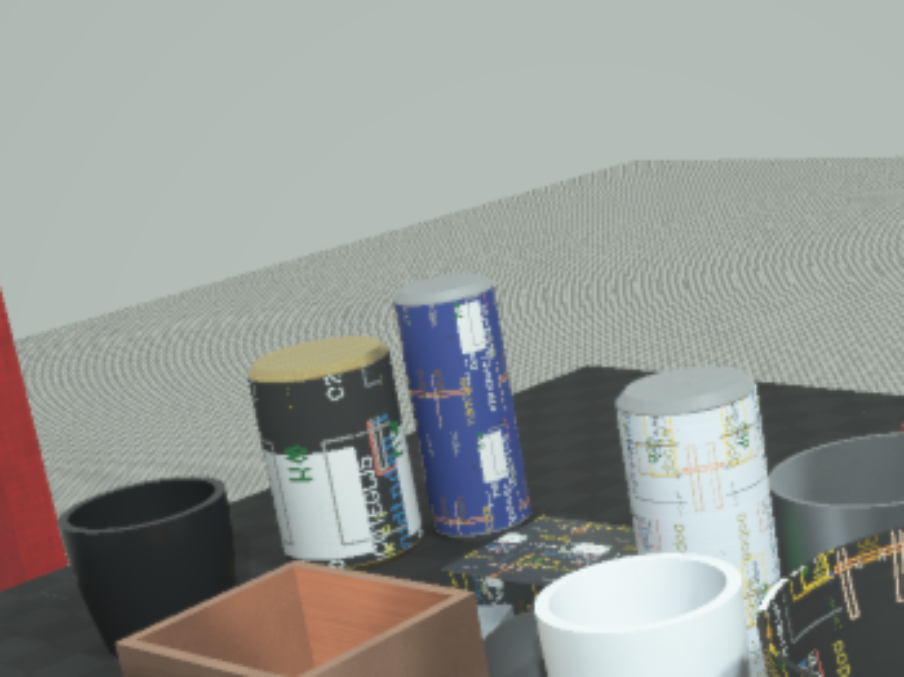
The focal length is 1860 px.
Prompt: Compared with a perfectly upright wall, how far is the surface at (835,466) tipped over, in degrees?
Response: Approximately 0 deg.

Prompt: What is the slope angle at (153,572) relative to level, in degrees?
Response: Approximately 84 deg.

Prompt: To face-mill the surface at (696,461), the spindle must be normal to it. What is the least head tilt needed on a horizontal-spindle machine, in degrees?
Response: Approximately 0 deg.

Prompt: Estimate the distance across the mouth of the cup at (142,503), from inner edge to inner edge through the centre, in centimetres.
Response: Approximately 7 cm.

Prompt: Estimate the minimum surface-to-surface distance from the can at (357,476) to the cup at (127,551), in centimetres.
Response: Approximately 4 cm.

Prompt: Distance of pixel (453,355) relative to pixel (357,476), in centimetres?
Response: Approximately 8 cm.

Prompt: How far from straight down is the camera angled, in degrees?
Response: Approximately 78 deg.

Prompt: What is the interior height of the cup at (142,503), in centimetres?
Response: Approximately 6 cm.

